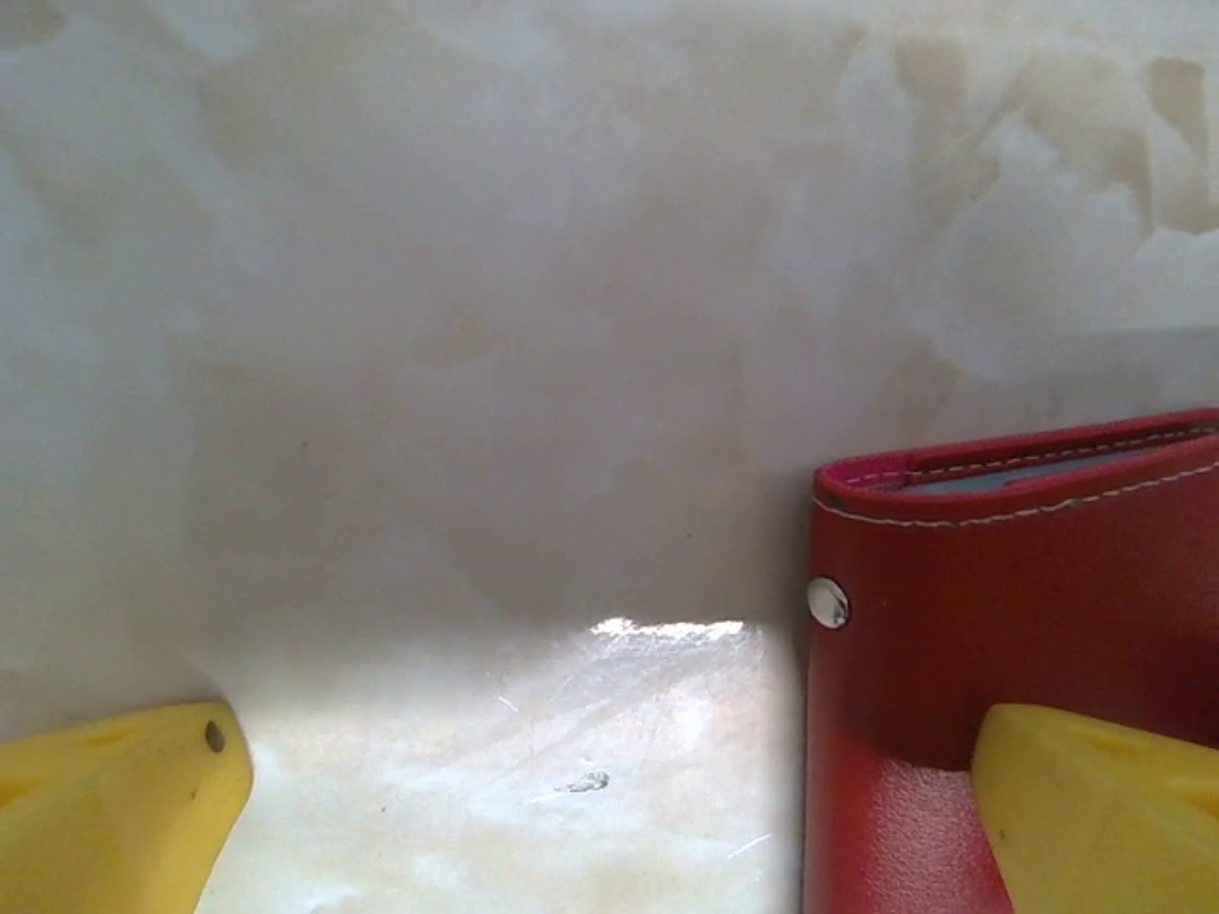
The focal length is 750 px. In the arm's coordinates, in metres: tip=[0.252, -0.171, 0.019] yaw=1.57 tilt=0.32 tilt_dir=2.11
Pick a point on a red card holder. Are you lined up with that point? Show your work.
Red card holder: pixel (1035, 570)
Going straight down, the gripper lands at: (584, 694)
Offset right in the picture ≈ 0.050 m
Offset up in the picture ≈ 0.022 m
Picture right, in the arm's axes = (cos(yaw), sin(yaw)) = (cos(1.57), sin(1.57)) = (0.001, 1.000)
Picture up, in the arm's axes = (-sin(yaw), cos(yaw)) = (-1.000, 0.001)
Move = offset right · picture right + offset up · picture up = 0.050 · (0.001, 1.000) + 0.022 · (-1.000, 0.001) = (-0.022, 0.050) m
Goal = tip + move = (0.252, -0.171) + (-0.022, 0.050) = (0.230, -0.121) m
Distance to move = √((-0.022)² + 0.050²) = 0.055 m
Lined up (within 0.02 m)? 0.055 ≥ 0.02, so no
